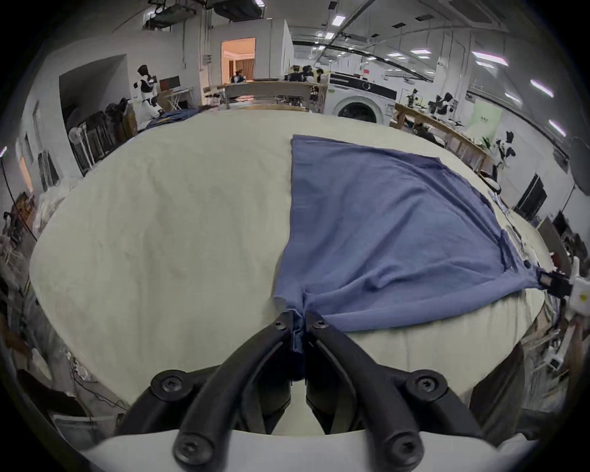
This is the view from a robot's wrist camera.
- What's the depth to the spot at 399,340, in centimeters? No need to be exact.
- I'd say 13 cm.
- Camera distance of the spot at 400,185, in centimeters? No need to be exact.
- About 29 cm.
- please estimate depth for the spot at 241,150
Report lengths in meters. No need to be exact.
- 0.35 m, roughly.
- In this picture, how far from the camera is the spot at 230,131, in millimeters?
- It's 455 mm away.
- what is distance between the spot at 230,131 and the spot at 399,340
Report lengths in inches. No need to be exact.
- Looks like 24 in.
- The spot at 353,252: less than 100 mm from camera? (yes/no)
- No.
